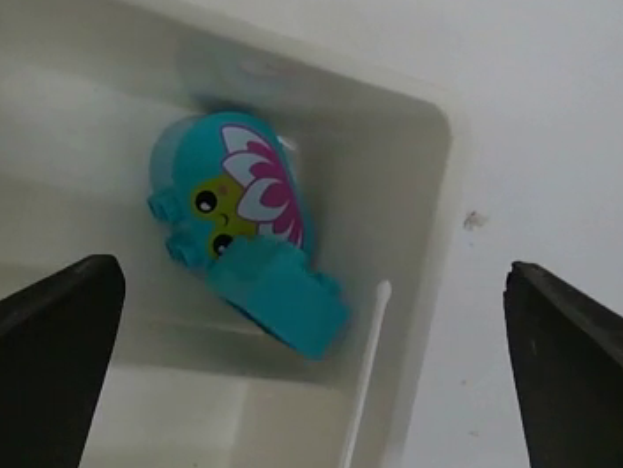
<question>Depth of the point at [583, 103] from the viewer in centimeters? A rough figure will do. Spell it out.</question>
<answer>thirty-two centimetres</answer>
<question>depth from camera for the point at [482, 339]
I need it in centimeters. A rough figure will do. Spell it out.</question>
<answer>thirty-two centimetres</answer>
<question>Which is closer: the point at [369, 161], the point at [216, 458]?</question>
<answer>the point at [369, 161]</answer>
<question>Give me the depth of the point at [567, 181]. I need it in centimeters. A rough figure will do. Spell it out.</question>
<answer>thirty-two centimetres</answer>
